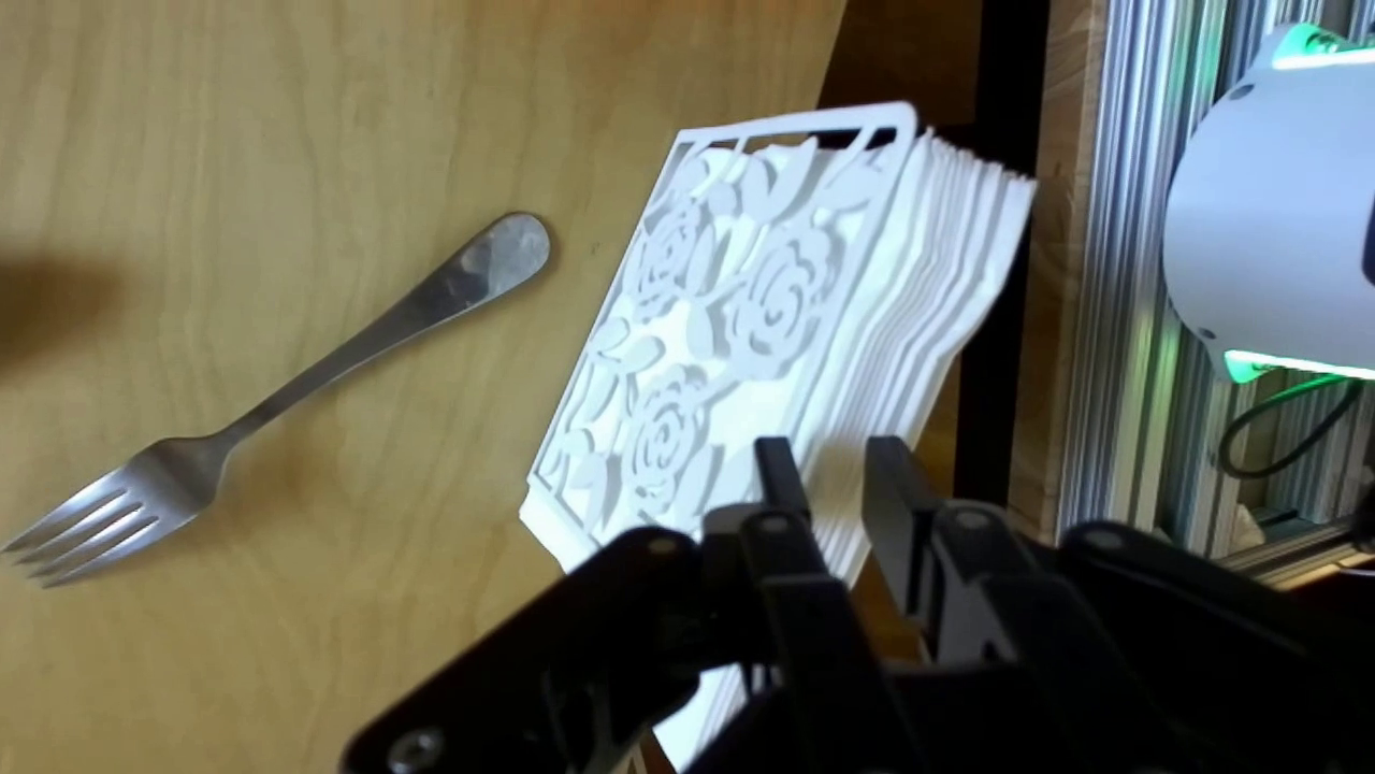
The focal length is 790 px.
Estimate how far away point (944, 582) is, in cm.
12.5
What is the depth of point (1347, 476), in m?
0.522
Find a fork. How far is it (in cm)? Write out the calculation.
Pixel: (155, 492)
Edge pixels: (32, 572), (548, 238)
Apparent size = √((548 − 32)² + (572 − 238)²) = 615 px
Actual size ≈ 20.8 cm
Distance = focal length × actual size / apparent size = 790 × 20.8 / 615 = 26.7 cm
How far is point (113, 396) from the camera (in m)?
0.263
